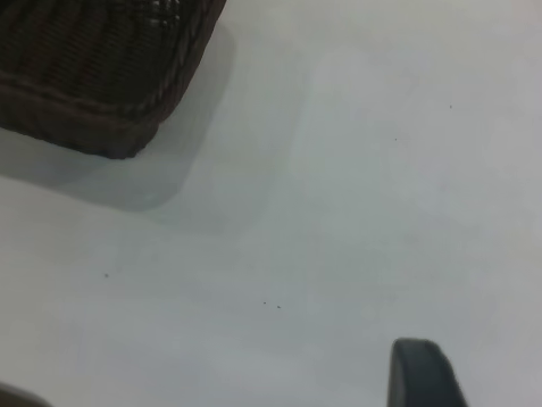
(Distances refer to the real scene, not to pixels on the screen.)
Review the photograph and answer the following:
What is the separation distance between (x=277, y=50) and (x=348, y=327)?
24.7 cm

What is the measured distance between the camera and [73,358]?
16.78 inches

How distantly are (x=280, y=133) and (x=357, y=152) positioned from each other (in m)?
0.061

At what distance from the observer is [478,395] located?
17.60 inches

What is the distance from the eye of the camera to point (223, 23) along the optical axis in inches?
23.20

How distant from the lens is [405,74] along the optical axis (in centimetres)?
58.4

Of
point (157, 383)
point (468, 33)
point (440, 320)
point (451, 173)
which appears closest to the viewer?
point (157, 383)

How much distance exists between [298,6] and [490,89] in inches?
6.99

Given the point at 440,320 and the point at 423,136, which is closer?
the point at 440,320

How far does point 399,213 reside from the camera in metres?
0.512

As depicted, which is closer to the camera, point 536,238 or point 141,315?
point 141,315

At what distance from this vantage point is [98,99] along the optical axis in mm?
513

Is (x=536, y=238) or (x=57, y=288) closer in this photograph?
(x=57, y=288)

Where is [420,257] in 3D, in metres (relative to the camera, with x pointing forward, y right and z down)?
(0.494, 0.106, 0.038)

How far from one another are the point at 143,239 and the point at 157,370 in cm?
9.3

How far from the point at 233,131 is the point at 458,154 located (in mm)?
176

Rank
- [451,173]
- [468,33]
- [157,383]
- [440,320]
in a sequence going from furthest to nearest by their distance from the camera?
[468,33], [451,173], [440,320], [157,383]

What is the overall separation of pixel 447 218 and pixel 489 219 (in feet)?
0.104

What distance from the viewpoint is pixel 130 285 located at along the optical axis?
455mm

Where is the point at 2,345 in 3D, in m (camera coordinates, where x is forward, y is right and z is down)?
(0.425, -0.167, 0.088)

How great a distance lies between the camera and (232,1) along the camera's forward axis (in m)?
0.603

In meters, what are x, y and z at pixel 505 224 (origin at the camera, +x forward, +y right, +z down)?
(0.517, 0.172, 0.016)

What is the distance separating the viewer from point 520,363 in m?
0.462
